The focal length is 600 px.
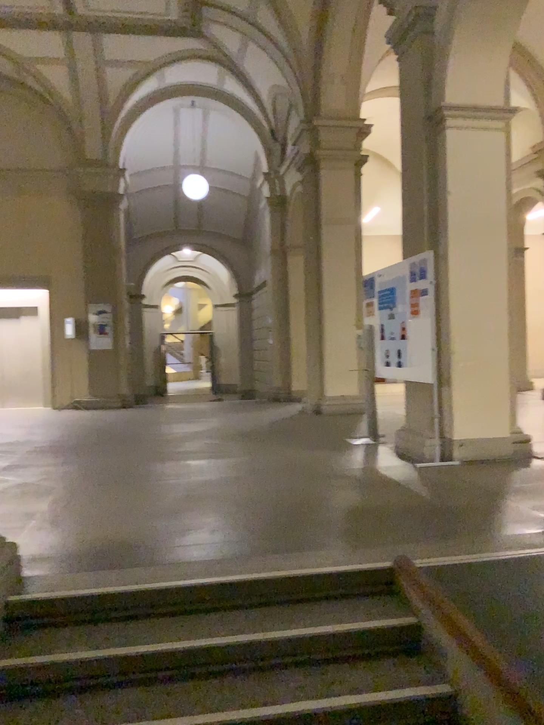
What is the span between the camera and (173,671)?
246 cm

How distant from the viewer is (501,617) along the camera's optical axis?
97.3 inches

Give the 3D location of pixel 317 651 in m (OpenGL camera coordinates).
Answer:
(0.20, -1.28, -2.60)

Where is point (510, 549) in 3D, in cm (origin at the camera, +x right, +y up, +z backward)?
(124, -101, -312)

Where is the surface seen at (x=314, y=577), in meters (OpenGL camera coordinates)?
(0.21, -1.08, -2.91)

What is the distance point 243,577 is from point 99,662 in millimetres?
724

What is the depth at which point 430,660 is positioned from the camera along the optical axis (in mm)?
2521

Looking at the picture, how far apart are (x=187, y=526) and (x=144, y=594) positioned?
2.89 ft

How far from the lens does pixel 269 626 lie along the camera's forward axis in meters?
2.64

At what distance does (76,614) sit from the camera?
2682 mm

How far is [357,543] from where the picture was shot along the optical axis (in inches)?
129

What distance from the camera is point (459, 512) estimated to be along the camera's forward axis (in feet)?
12.5

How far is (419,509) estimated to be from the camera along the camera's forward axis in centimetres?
391

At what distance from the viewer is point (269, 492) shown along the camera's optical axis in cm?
445
